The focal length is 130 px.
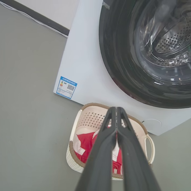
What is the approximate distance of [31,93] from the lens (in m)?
0.61

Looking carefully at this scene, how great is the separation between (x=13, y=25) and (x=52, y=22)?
242mm

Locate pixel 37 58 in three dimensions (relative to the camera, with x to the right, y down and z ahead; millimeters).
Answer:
(-302, -195, 736)

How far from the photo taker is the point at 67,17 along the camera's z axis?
2.970ft

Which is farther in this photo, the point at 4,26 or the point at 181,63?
the point at 4,26

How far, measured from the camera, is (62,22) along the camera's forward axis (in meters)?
0.94

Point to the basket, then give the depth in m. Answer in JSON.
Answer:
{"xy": [88, 120], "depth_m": 0.540}

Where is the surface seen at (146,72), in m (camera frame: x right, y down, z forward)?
(0.172, -0.079, 0.422)

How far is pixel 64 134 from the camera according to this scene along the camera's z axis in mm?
548

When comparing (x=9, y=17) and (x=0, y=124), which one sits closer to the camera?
(x=0, y=124)

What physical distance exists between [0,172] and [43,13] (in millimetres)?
941

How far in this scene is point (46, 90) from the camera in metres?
0.64

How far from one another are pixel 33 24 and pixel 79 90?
0.66 meters

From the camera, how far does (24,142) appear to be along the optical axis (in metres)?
0.49

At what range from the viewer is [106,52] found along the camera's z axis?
15.14 inches

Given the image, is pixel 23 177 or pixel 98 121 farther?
pixel 98 121

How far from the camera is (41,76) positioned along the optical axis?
67.6cm

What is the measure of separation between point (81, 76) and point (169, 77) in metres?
0.33
